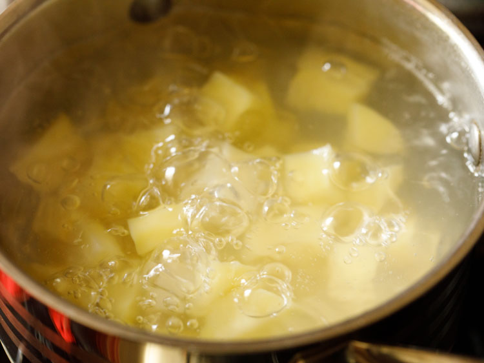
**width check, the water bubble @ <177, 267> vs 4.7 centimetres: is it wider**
no

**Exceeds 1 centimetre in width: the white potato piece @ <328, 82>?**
yes

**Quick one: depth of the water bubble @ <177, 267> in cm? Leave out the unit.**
31.4

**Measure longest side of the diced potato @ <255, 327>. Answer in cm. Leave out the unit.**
4.0

